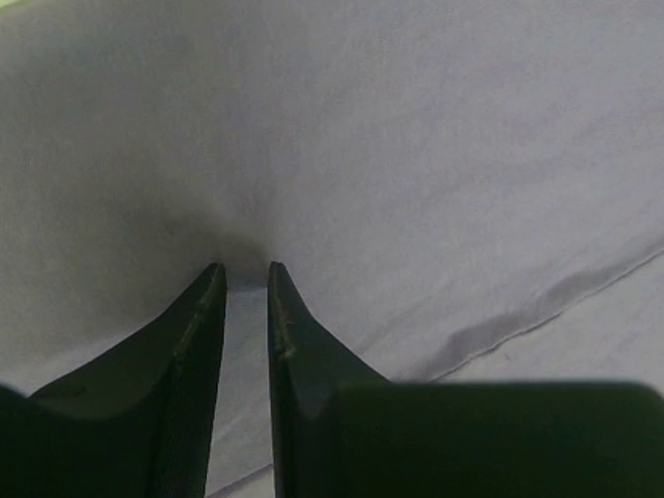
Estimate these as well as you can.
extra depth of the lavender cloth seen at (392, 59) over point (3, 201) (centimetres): 2.3
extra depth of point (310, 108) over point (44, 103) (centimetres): 2.5
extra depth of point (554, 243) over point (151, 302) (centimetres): 4.9
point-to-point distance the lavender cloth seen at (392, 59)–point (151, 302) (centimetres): 8.2
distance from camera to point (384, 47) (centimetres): 14.0
